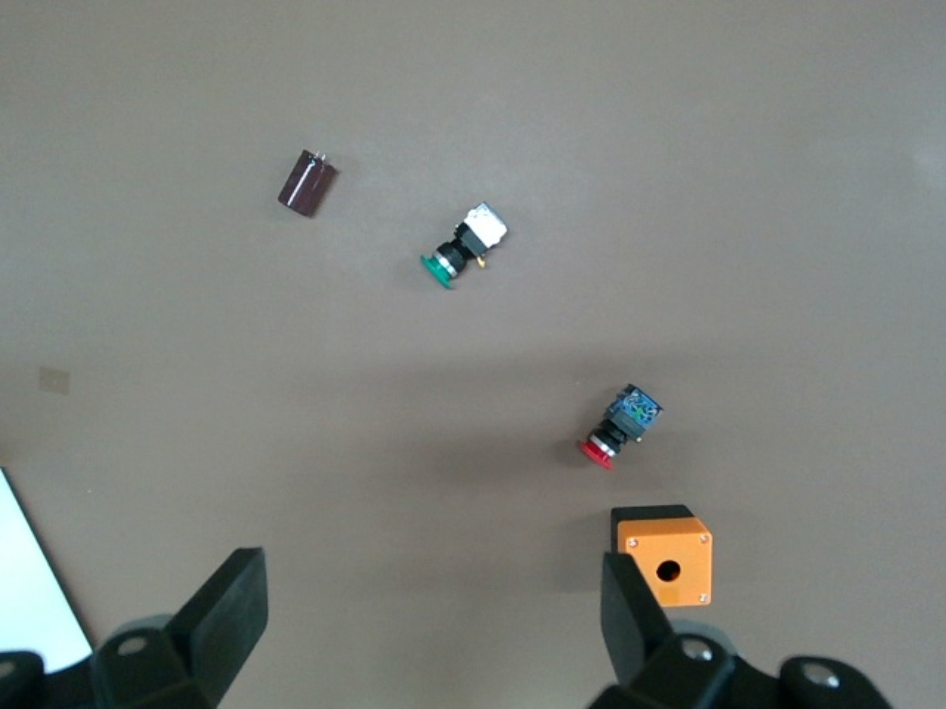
Question: Is the orange box at (x=668, y=542) less than 60 centimetres away from the gripper tips or not?
Answer: Yes.

